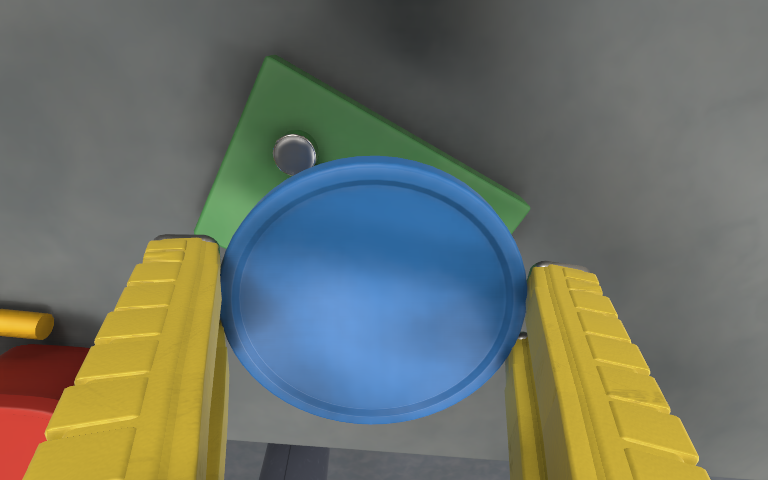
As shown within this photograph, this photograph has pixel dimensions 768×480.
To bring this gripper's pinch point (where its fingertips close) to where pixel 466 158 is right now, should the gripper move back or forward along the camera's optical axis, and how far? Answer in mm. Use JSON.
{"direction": "forward", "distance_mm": 78}

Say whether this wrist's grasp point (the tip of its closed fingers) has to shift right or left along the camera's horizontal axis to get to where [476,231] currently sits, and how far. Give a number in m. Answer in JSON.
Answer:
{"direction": "right", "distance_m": 0.032}

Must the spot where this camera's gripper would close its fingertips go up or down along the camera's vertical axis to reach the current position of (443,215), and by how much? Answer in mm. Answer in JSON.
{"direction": "up", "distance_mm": 31}

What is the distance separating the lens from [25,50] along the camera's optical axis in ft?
0.636

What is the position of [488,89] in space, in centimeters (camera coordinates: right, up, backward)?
(5.2, 7.6, -20.8)

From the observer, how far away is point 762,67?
20.8 centimetres

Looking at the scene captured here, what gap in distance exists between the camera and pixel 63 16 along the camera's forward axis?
0.618 ft

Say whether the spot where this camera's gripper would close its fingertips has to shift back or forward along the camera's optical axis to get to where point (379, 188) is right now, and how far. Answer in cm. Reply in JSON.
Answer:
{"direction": "back", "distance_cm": 2.2}

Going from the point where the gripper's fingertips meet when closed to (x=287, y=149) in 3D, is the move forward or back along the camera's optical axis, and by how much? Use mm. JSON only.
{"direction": "forward", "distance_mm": 45}

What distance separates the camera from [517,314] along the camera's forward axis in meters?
0.141

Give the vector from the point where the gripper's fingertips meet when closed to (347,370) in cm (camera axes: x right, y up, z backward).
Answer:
(-1.0, -2.5, -0.7)

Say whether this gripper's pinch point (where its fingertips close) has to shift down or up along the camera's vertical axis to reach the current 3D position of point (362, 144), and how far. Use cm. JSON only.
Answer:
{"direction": "up", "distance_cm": 6.9}

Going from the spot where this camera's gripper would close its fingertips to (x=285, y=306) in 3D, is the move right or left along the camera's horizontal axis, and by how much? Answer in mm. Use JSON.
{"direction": "left", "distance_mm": 30}

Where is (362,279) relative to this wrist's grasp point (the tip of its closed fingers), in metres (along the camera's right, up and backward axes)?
(-0.004, 0.010, 0.009)

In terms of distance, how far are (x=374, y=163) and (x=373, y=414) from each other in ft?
0.323

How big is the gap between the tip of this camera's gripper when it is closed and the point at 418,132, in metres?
0.109

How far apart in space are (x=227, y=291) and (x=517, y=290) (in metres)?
0.095

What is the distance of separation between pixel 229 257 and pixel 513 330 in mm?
98

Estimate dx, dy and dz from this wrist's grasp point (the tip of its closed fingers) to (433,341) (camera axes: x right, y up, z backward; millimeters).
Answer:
(21, -13, -3)

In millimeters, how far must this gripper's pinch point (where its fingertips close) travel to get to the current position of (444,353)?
31
